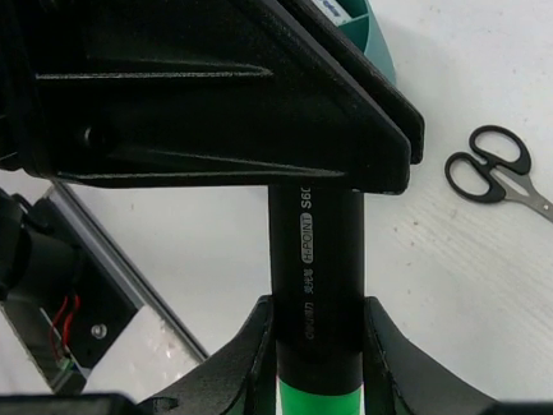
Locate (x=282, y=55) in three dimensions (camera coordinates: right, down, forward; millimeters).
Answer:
(2, -31, 105)

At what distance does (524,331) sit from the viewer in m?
0.310

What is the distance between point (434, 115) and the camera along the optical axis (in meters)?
0.395

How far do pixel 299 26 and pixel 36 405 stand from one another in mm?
94

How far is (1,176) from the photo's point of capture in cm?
61.8

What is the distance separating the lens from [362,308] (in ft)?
0.444

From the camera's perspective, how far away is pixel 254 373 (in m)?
0.089

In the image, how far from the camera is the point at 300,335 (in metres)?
0.133

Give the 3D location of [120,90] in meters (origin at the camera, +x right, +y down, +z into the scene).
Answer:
(-0.034, -0.025, 0.115)

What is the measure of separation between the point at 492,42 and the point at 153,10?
1.183 ft

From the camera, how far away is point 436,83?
15.94 inches

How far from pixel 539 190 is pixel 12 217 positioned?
1.331 feet

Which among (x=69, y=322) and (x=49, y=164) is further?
(x=69, y=322)

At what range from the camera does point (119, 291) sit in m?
0.470

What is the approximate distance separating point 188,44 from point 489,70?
1.124 ft

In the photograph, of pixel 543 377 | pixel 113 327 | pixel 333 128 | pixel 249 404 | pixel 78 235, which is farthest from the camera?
pixel 78 235

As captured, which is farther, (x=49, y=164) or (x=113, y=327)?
(x=113, y=327)

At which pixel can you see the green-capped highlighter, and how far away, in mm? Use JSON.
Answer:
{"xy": [316, 244], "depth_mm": 125}
